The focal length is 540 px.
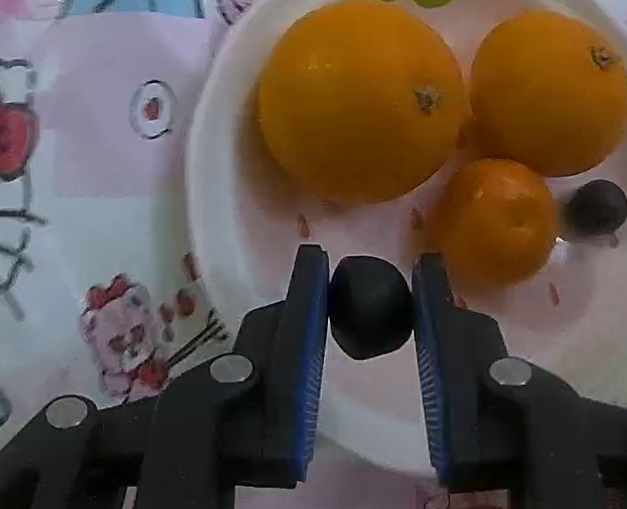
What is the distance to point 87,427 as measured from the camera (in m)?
0.074

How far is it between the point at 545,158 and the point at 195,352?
133 millimetres

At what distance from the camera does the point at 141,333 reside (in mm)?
169

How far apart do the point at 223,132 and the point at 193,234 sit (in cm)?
3.3

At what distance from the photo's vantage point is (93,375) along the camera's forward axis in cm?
16.3

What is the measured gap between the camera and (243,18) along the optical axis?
16.0 cm

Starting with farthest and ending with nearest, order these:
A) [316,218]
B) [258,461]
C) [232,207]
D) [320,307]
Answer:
1. [316,218]
2. [232,207]
3. [320,307]
4. [258,461]

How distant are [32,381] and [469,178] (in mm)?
154

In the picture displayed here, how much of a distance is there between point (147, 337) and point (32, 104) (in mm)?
84

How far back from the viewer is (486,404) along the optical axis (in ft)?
0.261

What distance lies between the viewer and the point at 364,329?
0.114 m

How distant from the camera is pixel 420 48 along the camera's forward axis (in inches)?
5.65

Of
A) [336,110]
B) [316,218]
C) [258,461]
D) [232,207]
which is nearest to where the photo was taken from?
[258,461]

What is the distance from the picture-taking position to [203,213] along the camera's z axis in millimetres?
155

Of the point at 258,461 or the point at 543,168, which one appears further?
the point at 543,168

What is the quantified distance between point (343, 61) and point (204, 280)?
0.236 feet

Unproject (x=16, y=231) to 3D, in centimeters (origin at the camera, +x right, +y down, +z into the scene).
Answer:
(-9.3, -0.2, 15.3)

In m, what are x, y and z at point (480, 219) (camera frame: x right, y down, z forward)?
(0.052, -0.010, 0.164)

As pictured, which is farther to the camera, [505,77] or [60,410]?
[505,77]

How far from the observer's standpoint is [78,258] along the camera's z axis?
0.163m

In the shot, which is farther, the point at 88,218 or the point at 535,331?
the point at 535,331

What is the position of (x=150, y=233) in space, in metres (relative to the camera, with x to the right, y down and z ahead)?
(-0.052, -0.005, 0.168)

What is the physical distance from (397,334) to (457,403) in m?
0.036
